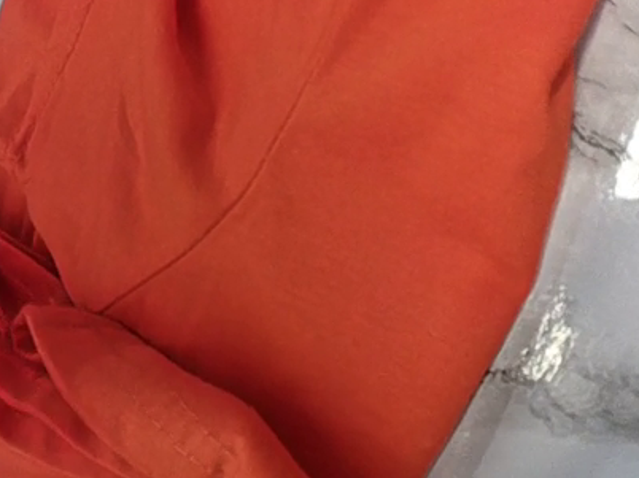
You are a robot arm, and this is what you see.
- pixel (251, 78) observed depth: 13 cm
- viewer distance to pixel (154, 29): 14 cm
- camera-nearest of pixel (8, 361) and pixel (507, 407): pixel (507, 407)
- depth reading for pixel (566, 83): 10 cm
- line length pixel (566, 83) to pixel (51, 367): 15 cm
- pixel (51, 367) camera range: 14 cm
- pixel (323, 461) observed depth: 12 cm
